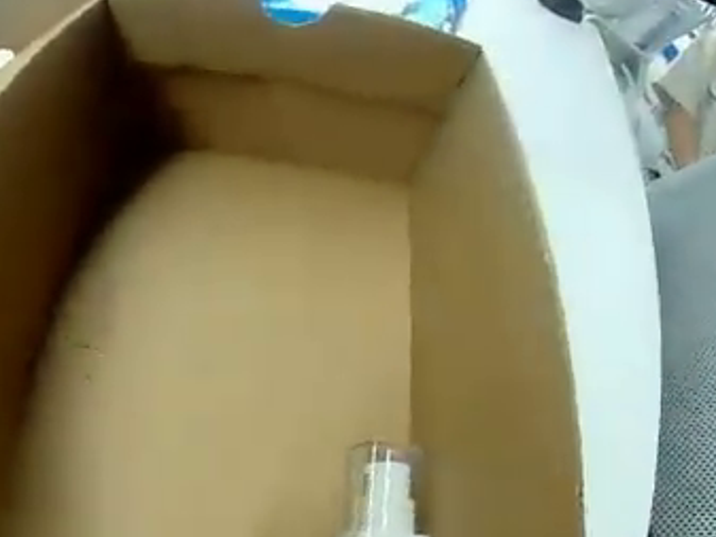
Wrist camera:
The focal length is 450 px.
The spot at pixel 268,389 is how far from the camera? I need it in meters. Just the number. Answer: 0.155
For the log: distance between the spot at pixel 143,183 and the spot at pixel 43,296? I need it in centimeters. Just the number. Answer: 7.3
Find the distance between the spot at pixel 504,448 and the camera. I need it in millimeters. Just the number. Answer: 106
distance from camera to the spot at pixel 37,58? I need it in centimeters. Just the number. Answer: 11.1
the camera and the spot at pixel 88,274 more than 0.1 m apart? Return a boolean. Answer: True
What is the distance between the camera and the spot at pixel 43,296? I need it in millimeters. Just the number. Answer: 143
